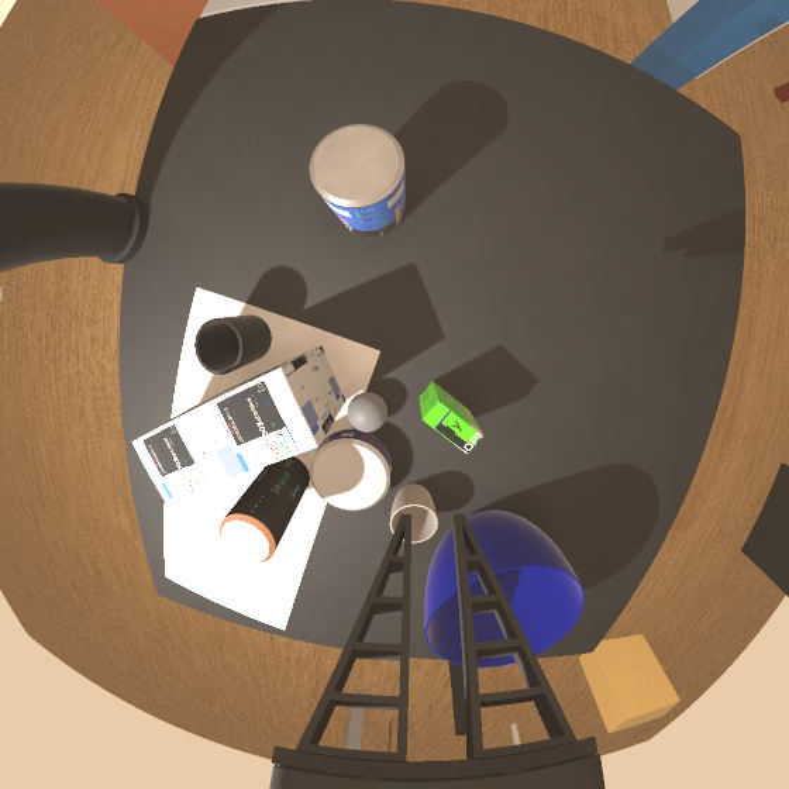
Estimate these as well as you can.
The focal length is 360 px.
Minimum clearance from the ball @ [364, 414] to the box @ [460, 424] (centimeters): 3.3
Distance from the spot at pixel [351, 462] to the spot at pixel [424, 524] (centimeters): 11.1
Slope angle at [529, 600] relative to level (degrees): 79
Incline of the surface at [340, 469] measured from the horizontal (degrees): 0
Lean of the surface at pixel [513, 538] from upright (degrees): 4
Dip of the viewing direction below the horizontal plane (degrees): 75
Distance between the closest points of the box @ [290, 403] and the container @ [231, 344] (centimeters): 1.4
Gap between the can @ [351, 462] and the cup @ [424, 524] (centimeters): 1.4
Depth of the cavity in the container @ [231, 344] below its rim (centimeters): 7.0
